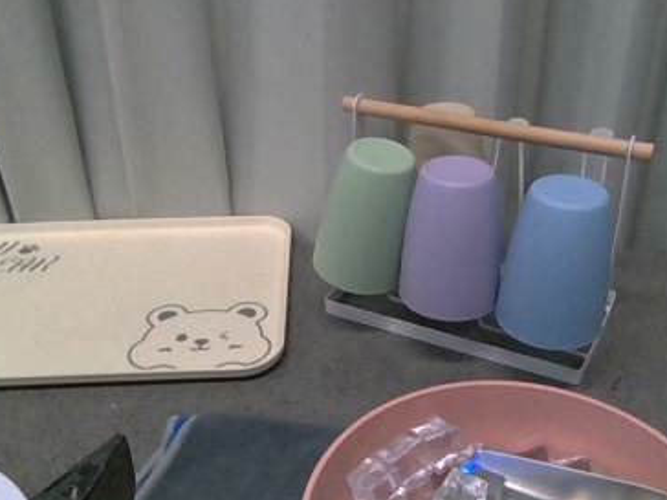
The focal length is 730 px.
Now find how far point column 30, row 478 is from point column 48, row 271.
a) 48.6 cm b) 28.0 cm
b)
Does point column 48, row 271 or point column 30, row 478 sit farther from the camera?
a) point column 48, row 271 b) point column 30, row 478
a)
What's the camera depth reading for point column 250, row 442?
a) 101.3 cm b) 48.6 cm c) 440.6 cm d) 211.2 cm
b)
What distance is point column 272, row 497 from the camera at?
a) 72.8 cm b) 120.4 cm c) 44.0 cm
c)
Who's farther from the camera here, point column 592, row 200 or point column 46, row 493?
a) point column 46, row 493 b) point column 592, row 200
b)
